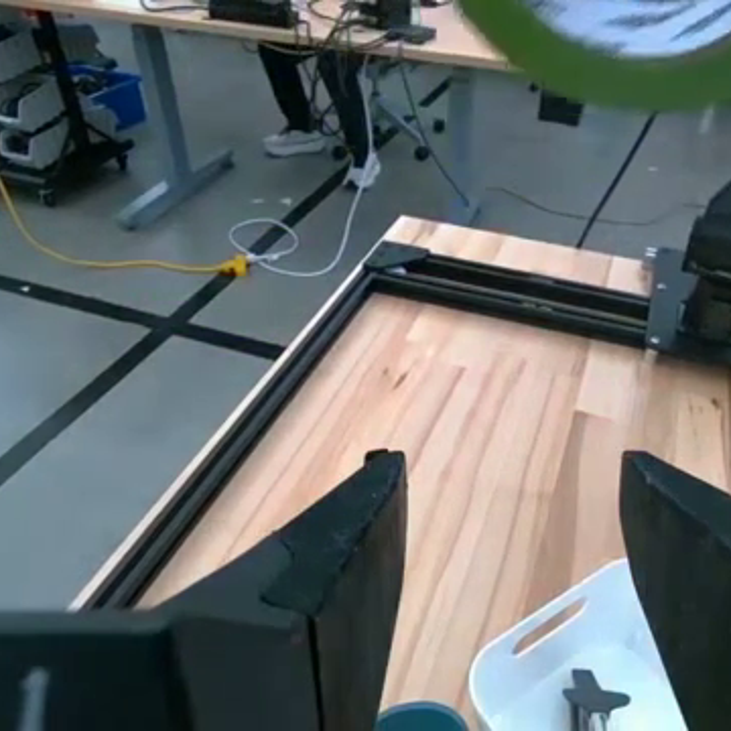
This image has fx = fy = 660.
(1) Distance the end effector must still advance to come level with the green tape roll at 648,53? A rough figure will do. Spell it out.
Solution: Twelve centimetres.
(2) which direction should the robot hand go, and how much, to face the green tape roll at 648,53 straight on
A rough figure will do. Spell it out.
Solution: Right: five centimetres, then up: eight centimetres.
